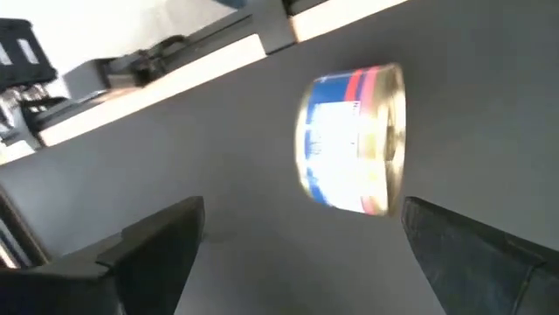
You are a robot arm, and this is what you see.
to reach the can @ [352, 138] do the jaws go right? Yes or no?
Yes
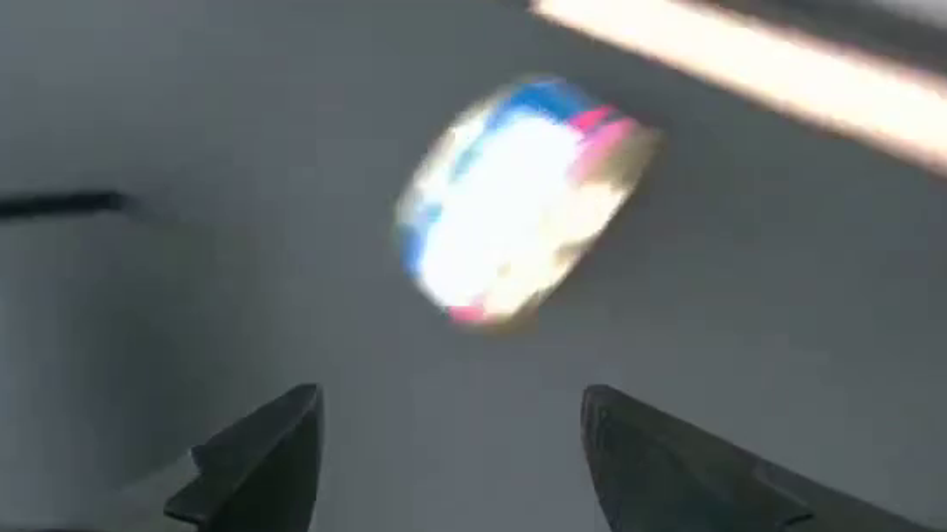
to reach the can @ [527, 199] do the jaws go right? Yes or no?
Yes
